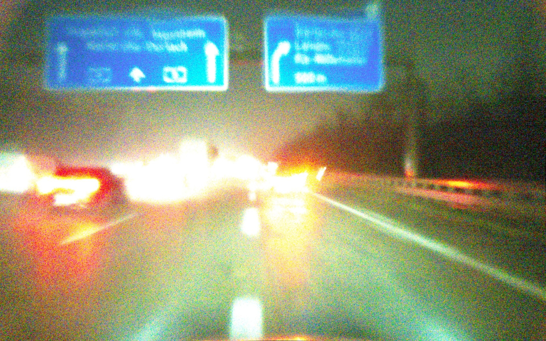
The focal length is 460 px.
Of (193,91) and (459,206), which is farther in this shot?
(193,91)

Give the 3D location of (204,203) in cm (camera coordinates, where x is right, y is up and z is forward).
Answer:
(-372, -174, 2355)

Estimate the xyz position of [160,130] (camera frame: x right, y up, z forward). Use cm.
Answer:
(-598, 184, 2352)

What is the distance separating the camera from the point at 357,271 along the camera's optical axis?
700cm

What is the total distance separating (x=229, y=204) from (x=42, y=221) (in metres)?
12.0

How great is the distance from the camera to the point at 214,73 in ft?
76.8

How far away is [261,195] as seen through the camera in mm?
24054

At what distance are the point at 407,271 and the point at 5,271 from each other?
589 centimetres

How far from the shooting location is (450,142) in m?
28.1

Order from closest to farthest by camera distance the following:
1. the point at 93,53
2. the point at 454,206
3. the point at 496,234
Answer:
the point at 496,234, the point at 454,206, the point at 93,53

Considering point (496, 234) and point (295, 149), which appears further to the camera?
point (295, 149)

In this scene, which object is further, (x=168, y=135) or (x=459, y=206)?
(x=168, y=135)

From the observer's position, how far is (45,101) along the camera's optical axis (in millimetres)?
22956

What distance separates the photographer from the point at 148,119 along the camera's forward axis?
23550 mm

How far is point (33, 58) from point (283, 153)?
520 inches

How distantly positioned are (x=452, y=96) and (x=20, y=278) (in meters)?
28.5

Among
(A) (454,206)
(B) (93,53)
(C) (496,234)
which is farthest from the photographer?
(B) (93,53)

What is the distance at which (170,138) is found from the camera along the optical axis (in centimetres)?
2363

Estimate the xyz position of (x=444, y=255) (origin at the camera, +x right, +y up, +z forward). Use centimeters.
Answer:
(314, -157, 864)

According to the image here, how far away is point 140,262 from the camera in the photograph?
729cm

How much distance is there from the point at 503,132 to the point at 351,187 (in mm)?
7677

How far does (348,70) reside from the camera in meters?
23.8

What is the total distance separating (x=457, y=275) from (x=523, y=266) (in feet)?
5.18
